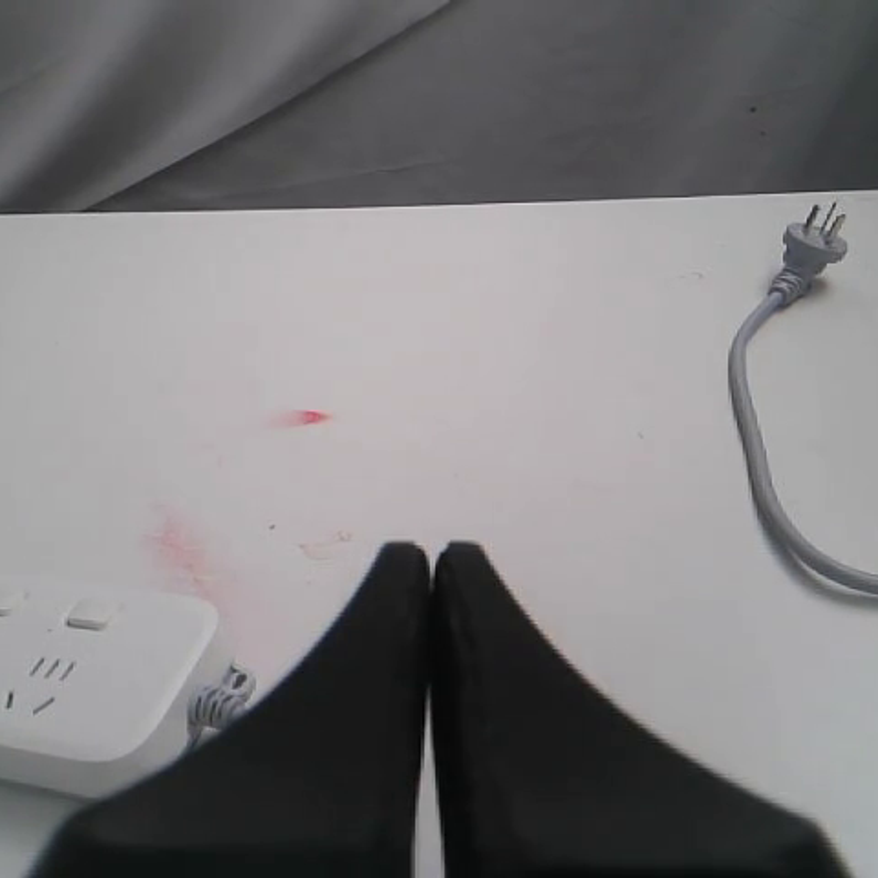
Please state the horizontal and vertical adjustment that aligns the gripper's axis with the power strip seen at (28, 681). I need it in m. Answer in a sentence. In gripper coordinates, pointing the fingers straight at the power strip seen at (28, 681) calls for a shift of 0.134 meters left and 0.125 meters down.
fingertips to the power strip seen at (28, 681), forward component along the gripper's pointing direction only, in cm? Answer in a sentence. Depth-wise, along the approach, the power strip seen at (28, 681) lies in front of the fingers by 16.0 centimeters.
